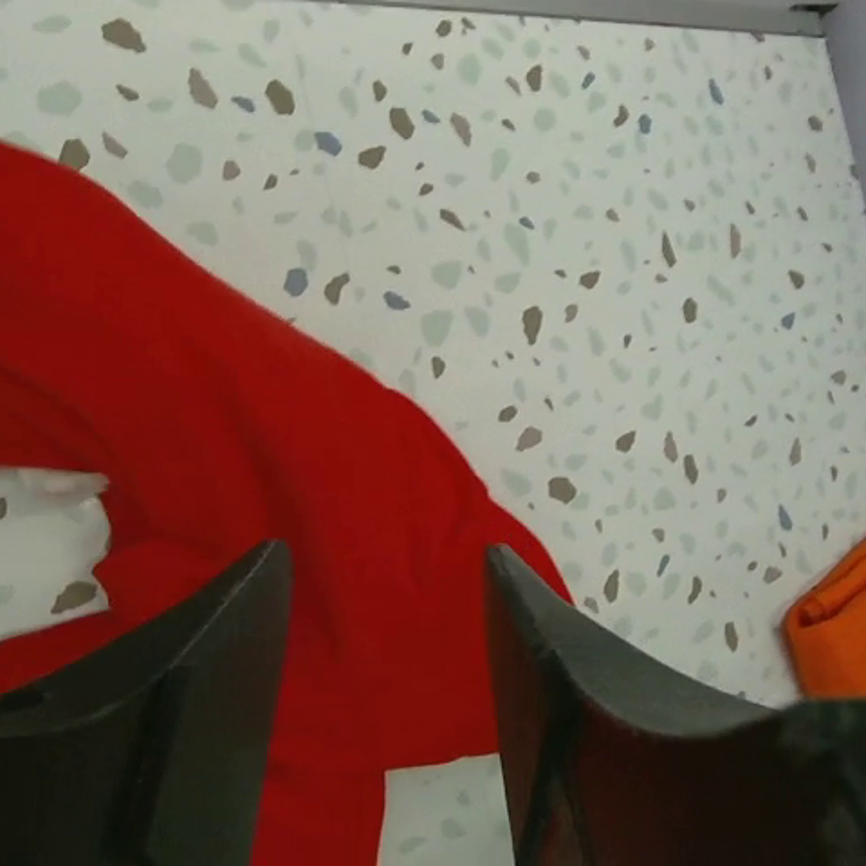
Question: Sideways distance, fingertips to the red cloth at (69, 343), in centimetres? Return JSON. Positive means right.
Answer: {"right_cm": -13.2}

